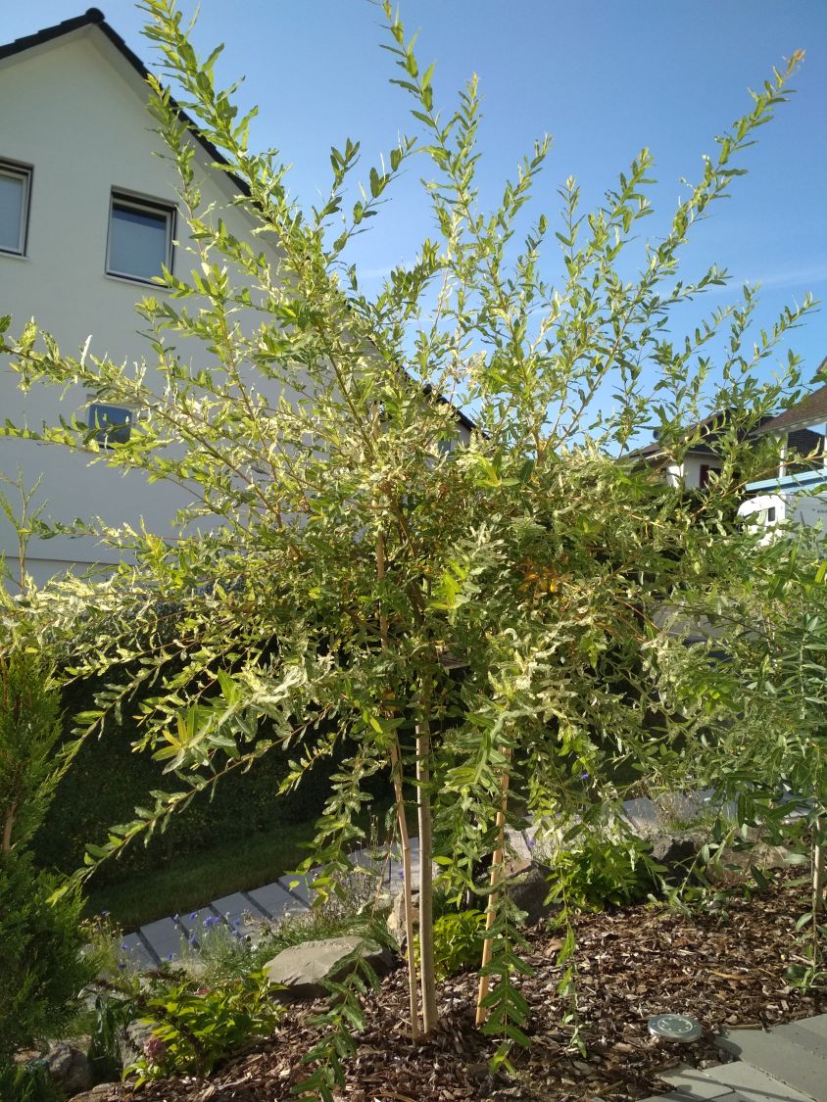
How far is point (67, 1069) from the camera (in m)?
3.215
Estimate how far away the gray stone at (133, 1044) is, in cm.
320.3
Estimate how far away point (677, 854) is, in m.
4.734
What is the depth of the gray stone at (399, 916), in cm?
423.2
